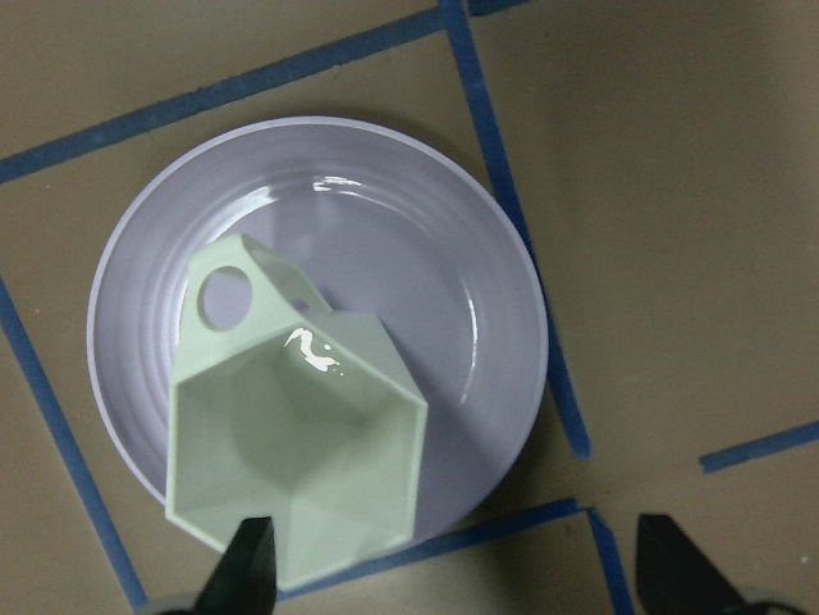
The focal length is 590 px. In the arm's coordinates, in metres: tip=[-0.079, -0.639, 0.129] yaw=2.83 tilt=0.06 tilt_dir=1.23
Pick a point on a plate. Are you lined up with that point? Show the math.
Plate: at (399, 237)
Where the gripper would land: (439, 388)
Gap right in the picture: about -0.018 m
Gap up in the picture: about 0.072 m
Picture right, in the arm's axes = (cos(yaw), sin(yaw)) = (cos(2.83), sin(2.83)) = (-0.952, 0.307)
Picture up, in the arm's axes = (-sin(yaw), cos(yaw)) = (-0.307, -0.952)
Move = gap right * picture right + gap up * picture up = -0.018 * (-0.952, 0.307) + 0.072 * (-0.307, -0.952) = (-0.005, -0.074) m
Target = tip + move = (-0.079, -0.639) + (-0.005, -0.074) = (-0.084, -0.713) m
Length of the move = sqrt((-0.005)^2 + (-0.074)^2) = 0.074 m
Lined up (within 0.02 m)? 0.074 >= 0.02, so no
